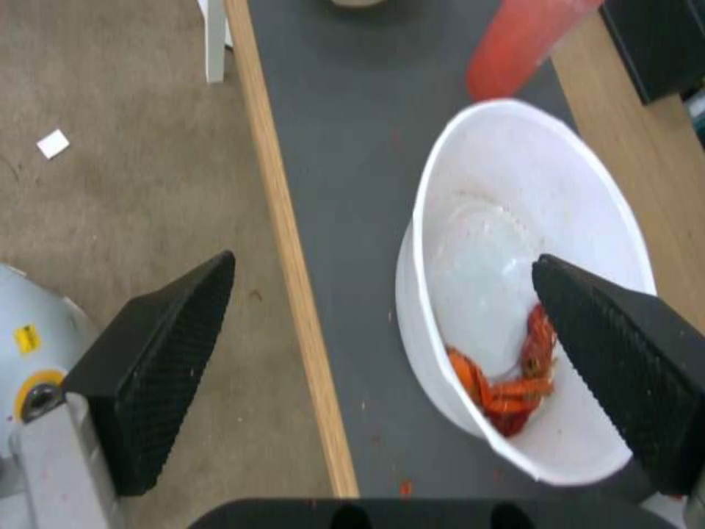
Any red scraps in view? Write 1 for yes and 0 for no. 1
